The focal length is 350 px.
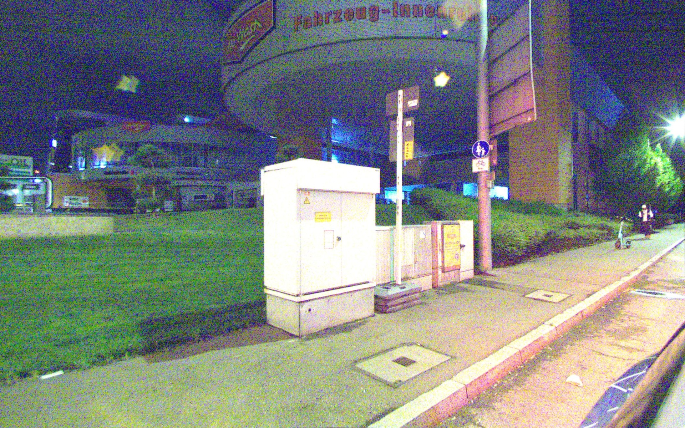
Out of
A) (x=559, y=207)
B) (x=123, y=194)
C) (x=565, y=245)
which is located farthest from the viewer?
(x=123, y=194)

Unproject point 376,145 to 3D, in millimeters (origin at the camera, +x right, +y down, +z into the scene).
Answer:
(5815, -9203, 52787)

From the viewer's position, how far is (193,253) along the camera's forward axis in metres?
6.53

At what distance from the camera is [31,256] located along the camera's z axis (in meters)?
5.09

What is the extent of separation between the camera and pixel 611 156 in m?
29.9

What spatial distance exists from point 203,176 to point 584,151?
45039mm

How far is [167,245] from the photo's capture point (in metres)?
6.71

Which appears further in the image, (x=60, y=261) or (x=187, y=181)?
(x=187, y=181)

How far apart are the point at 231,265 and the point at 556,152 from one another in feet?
81.2

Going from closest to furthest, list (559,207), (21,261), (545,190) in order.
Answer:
(21,261), (559,207), (545,190)

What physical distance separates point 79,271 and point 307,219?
11.5ft

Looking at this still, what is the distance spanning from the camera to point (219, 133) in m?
50.0

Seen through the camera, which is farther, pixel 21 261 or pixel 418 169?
pixel 418 169

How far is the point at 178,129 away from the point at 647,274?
50.5 metres

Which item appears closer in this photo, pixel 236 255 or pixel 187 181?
pixel 236 255

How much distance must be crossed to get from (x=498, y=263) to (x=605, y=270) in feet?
7.54

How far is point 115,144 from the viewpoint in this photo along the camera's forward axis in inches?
2105

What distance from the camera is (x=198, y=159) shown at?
59.3 m

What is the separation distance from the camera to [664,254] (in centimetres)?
1147

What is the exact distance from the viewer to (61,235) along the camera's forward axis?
6016mm

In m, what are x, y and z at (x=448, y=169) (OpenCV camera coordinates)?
(14.31, -5.01, 45.63)

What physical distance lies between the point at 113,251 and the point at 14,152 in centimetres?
6060

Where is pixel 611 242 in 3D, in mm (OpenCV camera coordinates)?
(12046, 1396, 15590)
